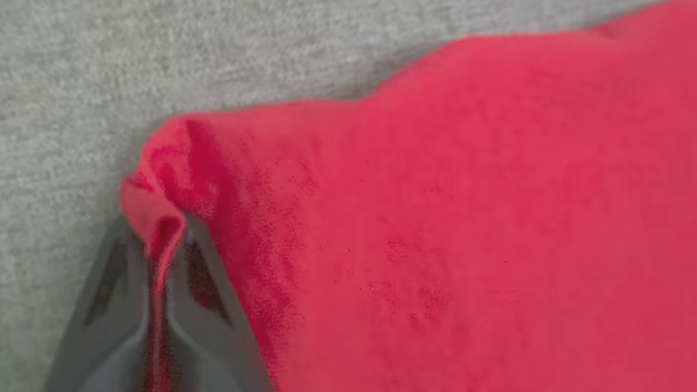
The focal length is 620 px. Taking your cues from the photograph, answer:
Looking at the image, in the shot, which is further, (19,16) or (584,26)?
(584,26)

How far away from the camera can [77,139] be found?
0.088 m

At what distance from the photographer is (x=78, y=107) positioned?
0.088m

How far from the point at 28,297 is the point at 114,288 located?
0.015 metres

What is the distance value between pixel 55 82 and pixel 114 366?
0.151 ft

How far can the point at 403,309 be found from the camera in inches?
4.31

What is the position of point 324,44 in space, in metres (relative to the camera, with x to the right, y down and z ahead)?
(-0.004, -0.026, 0.107)

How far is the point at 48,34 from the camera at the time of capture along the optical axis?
8.7cm

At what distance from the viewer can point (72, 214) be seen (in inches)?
3.41

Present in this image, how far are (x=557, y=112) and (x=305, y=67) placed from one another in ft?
0.161

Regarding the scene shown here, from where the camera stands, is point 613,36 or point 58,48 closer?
point 58,48

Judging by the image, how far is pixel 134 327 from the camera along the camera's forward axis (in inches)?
2.87

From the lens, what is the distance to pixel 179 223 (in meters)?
0.091

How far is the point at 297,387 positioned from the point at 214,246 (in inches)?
1.07

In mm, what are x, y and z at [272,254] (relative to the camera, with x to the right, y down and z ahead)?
(-12, 10, 99)

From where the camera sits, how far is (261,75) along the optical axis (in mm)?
102

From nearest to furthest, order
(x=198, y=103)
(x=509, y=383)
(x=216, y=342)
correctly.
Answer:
(x=216, y=342), (x=198, y=103), (x=509, y=383)

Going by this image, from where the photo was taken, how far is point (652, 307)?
0.132 m

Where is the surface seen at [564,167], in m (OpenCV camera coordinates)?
(0.038, -0.005, 0.126)

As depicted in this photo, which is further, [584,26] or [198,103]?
[584,26]

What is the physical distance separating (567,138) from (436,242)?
3.3cm

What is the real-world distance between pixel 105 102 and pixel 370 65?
0.151 ft

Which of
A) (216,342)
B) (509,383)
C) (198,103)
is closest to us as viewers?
(216,342)
